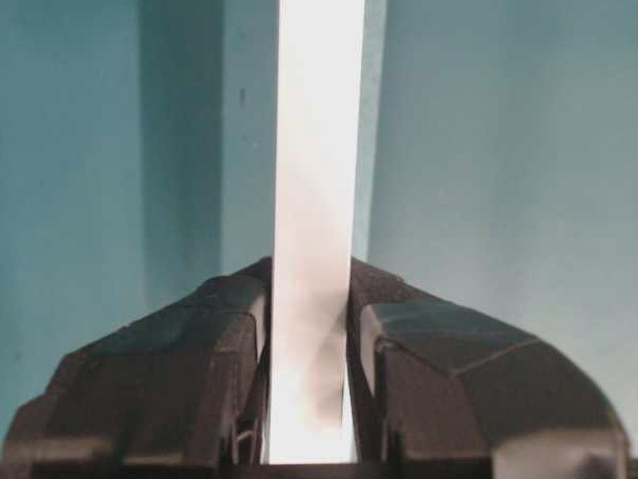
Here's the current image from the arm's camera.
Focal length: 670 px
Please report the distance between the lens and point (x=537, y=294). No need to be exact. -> About 29 cm
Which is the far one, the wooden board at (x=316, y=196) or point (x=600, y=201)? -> Point (x=600, y=201)
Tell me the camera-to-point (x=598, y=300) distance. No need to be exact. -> About 29 cm
